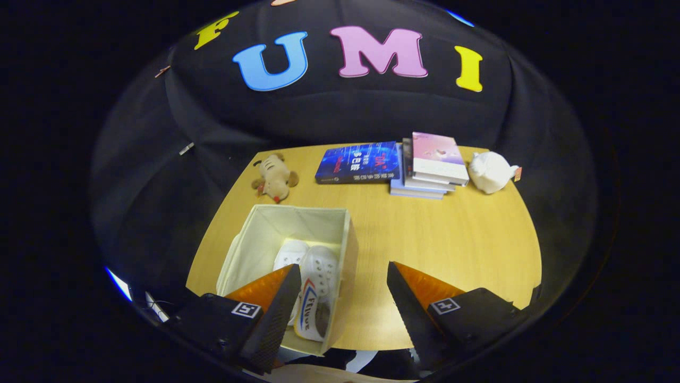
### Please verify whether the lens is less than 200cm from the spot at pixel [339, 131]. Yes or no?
Yes.

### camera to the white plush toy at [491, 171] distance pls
Around 38.1cm.

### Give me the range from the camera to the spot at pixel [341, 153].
Around 59.9cm.

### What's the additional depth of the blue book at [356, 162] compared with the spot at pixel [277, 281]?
Around 42.9cm.

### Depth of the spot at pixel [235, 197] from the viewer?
Around 62.1cm.

